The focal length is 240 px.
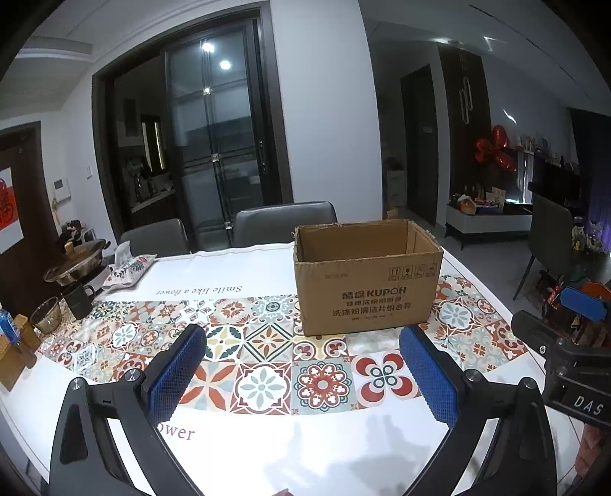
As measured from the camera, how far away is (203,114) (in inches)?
50.21

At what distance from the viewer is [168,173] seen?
10.055 feet

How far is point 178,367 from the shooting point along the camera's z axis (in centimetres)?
7.7

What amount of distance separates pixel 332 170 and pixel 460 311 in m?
1.203

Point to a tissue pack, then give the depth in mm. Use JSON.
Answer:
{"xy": [128, 269], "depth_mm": 607}

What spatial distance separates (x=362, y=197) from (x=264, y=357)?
1.321 metres

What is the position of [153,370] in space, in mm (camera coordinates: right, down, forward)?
(-55, 41, 67)

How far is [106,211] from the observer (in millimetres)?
1422

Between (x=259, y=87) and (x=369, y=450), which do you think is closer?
(x=369, y=450)

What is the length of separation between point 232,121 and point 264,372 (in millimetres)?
1524

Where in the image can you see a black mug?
(78,301)

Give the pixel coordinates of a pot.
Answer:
(75, 263)

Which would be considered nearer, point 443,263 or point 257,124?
point 443,263

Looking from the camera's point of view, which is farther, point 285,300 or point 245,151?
point 245,151

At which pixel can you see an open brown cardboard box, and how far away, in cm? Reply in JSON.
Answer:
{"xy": [367, 282], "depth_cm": 33.5}

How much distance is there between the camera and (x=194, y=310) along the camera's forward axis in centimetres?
49.4

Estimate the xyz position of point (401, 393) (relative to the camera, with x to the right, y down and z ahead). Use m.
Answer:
(0.138, 0.187, 0.267)

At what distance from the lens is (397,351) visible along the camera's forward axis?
1.107 ft

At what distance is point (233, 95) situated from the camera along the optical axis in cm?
122.9

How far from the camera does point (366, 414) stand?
25.1cm

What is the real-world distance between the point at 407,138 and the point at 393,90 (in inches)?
32.51

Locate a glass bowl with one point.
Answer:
[46, 317]
